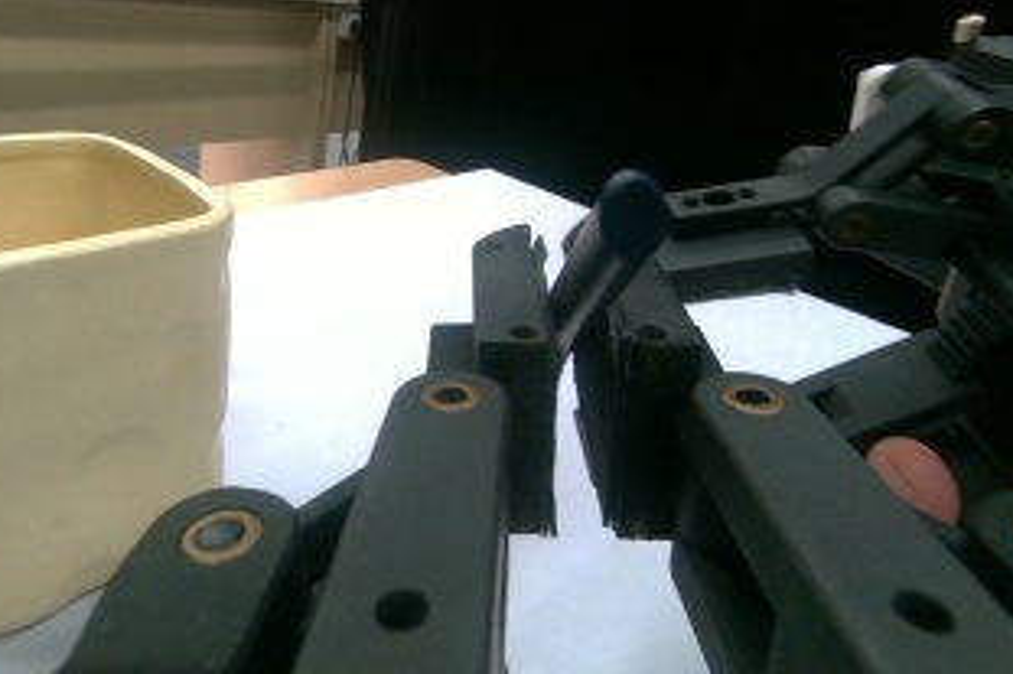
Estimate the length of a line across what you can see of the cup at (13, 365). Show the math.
Real size ≈ 13.6 cm
Endpoints: (13, 138), (13, 626)
Size in the image = 626 - 138 = 488 px
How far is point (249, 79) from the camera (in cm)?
176.0
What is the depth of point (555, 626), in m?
0.222
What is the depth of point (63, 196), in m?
0.221
